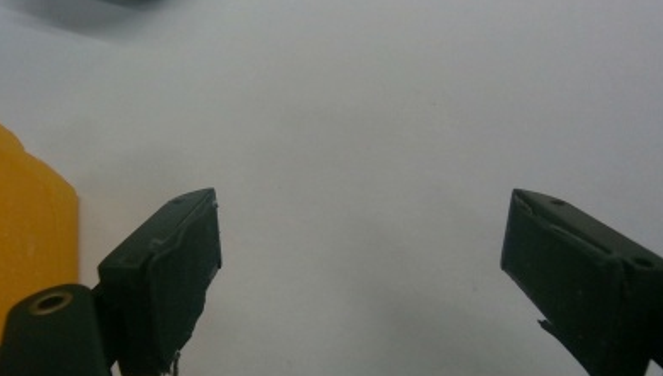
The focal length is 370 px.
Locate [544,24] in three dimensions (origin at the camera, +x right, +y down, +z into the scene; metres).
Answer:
(0.128, -0.098, 0.222)

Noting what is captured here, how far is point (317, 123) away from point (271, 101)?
2.9 centimetres

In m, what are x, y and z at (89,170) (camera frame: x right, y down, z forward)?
(-0.117, -0.008, 0.176)

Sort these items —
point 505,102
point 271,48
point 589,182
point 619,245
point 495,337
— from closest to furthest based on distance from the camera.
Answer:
point 619,245, point 495,337, point 589,182, point 505,102, point 271,48

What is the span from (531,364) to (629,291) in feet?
0.270

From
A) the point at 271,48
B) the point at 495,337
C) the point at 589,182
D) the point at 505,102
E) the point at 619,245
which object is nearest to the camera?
the point at 619,245

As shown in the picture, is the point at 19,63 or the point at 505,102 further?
the point at 19,63

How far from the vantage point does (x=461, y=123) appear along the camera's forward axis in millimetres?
184

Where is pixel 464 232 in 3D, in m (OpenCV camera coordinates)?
(0.056, 0.019, 0.155)

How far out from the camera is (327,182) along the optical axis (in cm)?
16.8

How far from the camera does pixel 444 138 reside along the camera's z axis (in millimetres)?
180

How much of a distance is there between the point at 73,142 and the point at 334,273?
0.489 feet

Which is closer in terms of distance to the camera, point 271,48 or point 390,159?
point 390,159

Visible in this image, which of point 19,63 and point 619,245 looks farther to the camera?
point 19,63

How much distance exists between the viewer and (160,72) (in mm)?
209

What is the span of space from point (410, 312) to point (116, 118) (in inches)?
6.86

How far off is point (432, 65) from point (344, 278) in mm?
130

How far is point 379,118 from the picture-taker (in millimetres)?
187

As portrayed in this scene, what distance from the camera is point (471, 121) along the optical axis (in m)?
0.185

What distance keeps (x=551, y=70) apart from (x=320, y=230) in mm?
156

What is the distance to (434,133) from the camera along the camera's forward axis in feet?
0.595

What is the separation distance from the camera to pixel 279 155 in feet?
0.581

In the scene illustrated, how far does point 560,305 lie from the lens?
7.7cm
